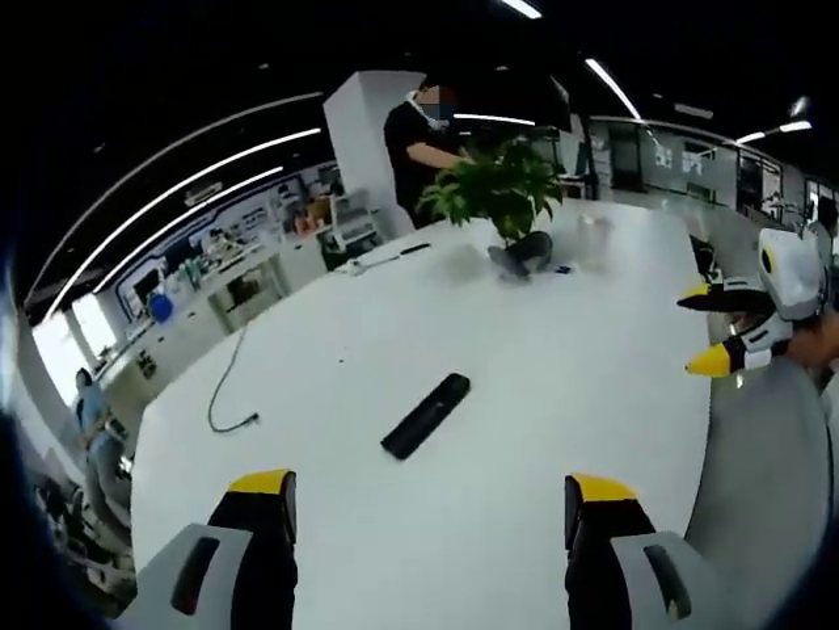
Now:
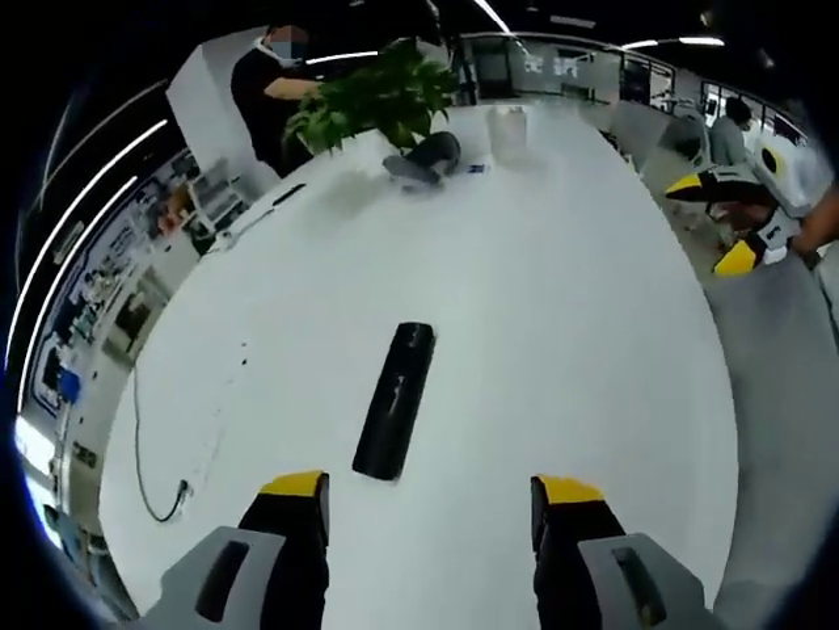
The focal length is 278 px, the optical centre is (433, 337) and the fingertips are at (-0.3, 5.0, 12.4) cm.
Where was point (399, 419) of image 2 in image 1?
[426, 425]
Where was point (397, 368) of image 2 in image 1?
[439, 397]
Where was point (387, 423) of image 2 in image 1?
[420, 426]
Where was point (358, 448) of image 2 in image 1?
[392, 432]
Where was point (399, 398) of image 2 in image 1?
[433, 414]
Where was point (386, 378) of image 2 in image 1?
[429, 400]
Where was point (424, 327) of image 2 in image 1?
[465, 379]
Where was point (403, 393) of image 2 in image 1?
[437, 412]
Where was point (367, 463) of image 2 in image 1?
[393, 444]
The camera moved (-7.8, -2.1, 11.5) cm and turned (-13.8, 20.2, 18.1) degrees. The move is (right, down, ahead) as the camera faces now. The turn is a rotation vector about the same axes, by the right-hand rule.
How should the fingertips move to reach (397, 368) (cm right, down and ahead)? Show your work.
Match in image 1: (439, 397)
Lens distortion: small
Corrected for the turn = (439, 397) rotated by (13.8, -20.2, -18.1) degrees = (348, 342)
Shift in x = 348 - 397 = -49 px
Pixels from centre = 348 - 433 = -85 px
Depth = (focal length × move right - pixels from centre × move ahead) / shift = (278 × (-7.8) - (-85) × 11.5) / (-49) = (-2168.4 - (-977.5)) / (-49) = -1190.9 / (-49) = 24.3 cm
Right of the camera = (x - centre x) × depth / focal length = (397 - 433) × 24.3 / 278 = -3.1 cm
Down from the camera = (y - centre y) × depth / focal length = (368 - 337) × 24.3 / 278 = 2.7 cm
From the fingertips = (right, down, depth) - fingertips = (-3.1, 2.7, 24.3) - (-0.3, 5.0, 12.4) = (-2.8, -2.3, 11.9) cm
Would the fingertips close on that exact spot? no
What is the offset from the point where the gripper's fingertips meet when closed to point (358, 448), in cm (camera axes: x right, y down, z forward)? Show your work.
Match in image 1: (392, 432)
Lens distortion: small
Corrected for the turn = (392, 432) rotated by (13.8, -20.2, -18.1) degrees = (313, 392)
Shift in y = 392 - 448 = -56 px
Pixels from centre = 392 - 337 = 55 px
Depth = (focal length × move down - pixels from centre × move ahead) / shift = (278 × (-2.1) - 55 × 11.5) / (-56) = (-583.8 - 632.5) / (-56) = -1216.3 / (-56) = 21.7 cm
Right of the camera ≈ -6.4 cm
Down from the camera ≈ 9.5 cm
From the fingertips = (right, down, depth) - fingertips = (-6.4, 9.5, 21.7) - (-0.3, 5.0, 12.4) = (-6.1, 4.5, 9.3) cm
Would the fingertips close on that exact spot? no
